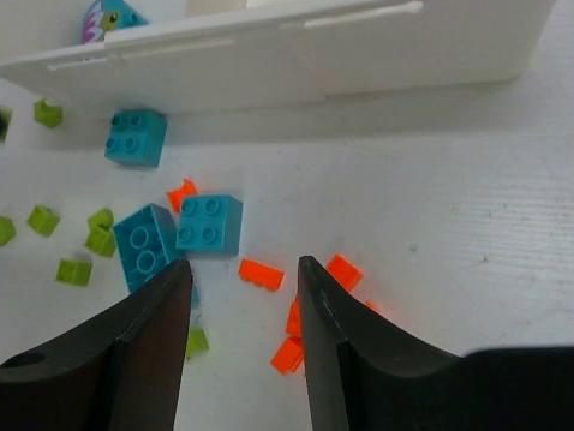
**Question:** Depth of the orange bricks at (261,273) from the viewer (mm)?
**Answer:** 260

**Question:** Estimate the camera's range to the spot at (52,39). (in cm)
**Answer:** 31.5

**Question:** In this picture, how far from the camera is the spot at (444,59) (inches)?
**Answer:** 8.7

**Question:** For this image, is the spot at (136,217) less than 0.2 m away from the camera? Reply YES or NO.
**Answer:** NO

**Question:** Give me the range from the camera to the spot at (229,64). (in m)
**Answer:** 0.236

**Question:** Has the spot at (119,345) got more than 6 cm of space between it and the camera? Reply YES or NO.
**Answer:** YES

